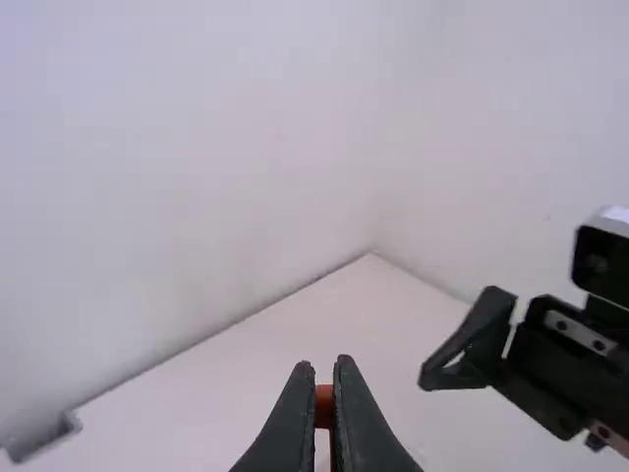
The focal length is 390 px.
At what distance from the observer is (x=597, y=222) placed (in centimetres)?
19.0

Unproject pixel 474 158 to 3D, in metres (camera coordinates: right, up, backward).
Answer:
(0.345, 0.185, -0.874)

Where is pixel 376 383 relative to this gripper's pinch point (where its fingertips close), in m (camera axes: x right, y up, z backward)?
(0.087, -0.198, -0.526)

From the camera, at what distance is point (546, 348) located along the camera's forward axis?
0.22 metres

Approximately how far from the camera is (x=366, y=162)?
844 mm

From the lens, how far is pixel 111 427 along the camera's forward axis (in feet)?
1.48

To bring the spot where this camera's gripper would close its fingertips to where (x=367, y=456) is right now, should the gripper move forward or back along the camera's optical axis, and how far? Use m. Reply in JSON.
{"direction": "back", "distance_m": 0.040}

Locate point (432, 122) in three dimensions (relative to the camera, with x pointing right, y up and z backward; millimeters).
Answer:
(260, 277, -905)

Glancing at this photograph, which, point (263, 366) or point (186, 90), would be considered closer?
point (186, 90)

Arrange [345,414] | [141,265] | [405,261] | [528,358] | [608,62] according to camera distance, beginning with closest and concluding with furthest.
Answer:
1. [345,414]
2. [528,358]
3. [141,265]
4. [608,62]
5. [405,261]

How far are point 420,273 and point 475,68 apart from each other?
508 mm

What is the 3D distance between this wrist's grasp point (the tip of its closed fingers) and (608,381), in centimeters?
18.5

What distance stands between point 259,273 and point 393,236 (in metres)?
0.47

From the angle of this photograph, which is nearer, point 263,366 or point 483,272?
point 263,366

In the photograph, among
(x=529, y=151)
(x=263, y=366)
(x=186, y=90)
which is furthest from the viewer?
(x=529, y=151)

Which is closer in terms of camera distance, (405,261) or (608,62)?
(608,62)

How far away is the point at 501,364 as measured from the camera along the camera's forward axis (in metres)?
0.24

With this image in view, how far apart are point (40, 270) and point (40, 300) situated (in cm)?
3.5

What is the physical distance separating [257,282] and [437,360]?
1.752 ft

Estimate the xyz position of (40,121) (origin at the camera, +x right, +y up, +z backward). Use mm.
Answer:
(-244, 102, -328)

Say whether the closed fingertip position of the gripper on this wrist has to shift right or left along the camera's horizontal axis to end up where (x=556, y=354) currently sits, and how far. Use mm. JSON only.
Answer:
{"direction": "right", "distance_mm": 135}

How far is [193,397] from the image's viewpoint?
51.3 centimetres

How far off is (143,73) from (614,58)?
79.6 cm

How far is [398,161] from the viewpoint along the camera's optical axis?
3.207ft

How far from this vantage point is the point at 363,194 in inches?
35.36

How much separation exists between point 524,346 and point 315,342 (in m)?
0.47

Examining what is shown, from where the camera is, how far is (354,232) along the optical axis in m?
0.94
